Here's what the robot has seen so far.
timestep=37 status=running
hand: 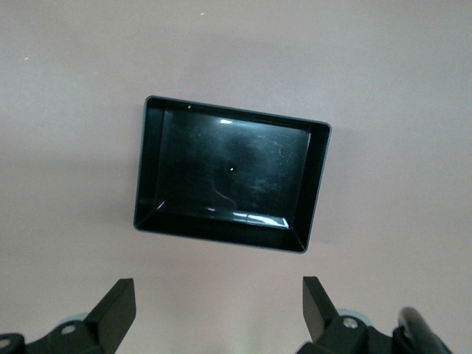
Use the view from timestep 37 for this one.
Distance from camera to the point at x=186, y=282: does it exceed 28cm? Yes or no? Yes
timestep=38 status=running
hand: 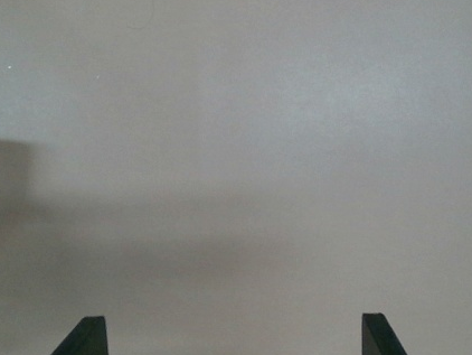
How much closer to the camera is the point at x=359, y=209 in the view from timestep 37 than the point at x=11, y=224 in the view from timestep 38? 9.6cm
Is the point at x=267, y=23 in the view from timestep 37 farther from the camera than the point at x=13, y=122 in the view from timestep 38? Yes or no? No
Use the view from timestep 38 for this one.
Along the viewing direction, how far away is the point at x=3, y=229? 71.8cm
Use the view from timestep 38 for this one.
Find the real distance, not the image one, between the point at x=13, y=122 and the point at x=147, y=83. 22.4cm
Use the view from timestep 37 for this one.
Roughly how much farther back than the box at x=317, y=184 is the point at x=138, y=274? 12.5cm
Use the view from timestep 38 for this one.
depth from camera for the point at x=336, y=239 65.9cm
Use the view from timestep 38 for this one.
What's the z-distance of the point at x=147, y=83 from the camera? 66.8cm
